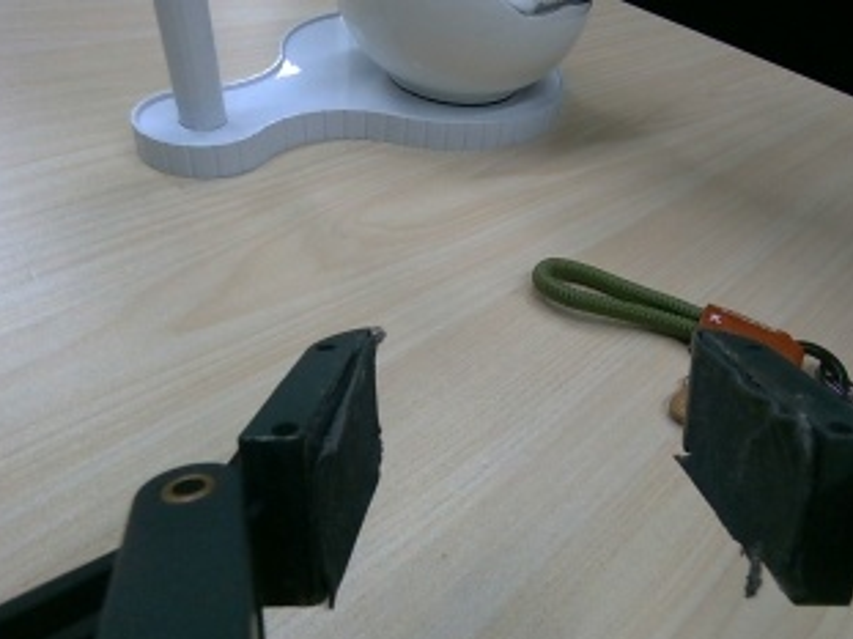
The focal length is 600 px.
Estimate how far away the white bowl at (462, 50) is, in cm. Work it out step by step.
Real size ≈ 10.1 cm
Edge pixels: (363, 52), (566, 52)
Size in the image = 566 - 363 = 203 px
Depth = focal length × real size / size in the image = 600 × 10.1 / 203 = 29.9 cm
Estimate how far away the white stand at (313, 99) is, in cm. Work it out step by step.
Real size ≈ 19.0 cm
Edge pixels: (176, 88), (553, 120)
Size in the image = √((553 - 176)² + (120 - 88)²) = 378 px
Depth = focal length × real size / size in the image = 600 × 19.0 / 378 = 30.2 cm
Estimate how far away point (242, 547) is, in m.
0.06
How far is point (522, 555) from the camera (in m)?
0.16
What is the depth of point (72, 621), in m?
0.06
